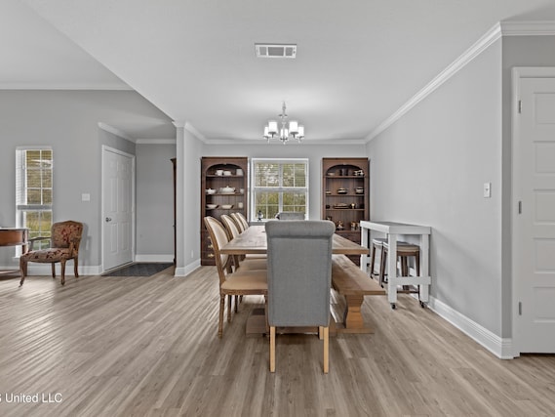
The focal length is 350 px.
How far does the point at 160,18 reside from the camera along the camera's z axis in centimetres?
253

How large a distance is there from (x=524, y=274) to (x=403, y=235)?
2168 millimetres

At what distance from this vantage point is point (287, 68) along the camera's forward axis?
11.2 feet

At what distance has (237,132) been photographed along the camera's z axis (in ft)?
20.9

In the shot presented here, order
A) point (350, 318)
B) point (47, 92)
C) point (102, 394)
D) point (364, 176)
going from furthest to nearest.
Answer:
point (364, 176) > point (47, 92) > point (350, 318) > point (102, 394)

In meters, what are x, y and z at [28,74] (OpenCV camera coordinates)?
(-3.65, -1.96, 5.24)

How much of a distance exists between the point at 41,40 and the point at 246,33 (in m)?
2.85

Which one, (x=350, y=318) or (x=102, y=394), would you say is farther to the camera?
(x=350, y=318)

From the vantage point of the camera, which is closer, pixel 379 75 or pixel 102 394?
pixel 102 394

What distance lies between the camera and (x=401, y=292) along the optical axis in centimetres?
394

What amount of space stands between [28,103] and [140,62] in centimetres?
377

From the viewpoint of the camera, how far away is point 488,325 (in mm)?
2683

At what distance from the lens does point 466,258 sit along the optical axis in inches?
119

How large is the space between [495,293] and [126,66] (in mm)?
3784

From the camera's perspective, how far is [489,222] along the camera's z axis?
8.84 ft

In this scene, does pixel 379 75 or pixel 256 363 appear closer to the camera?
pixel 256 363

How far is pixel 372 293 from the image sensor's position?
2.86 metres

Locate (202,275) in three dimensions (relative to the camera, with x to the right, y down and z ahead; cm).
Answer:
(-122, 110, 571)

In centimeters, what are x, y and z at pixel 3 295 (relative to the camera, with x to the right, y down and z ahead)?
(-345, 109, 450)

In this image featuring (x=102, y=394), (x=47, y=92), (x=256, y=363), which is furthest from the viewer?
(x=47, y=92)

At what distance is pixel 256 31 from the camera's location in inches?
107

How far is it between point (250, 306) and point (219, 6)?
9.54ft

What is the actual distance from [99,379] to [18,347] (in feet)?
3.49
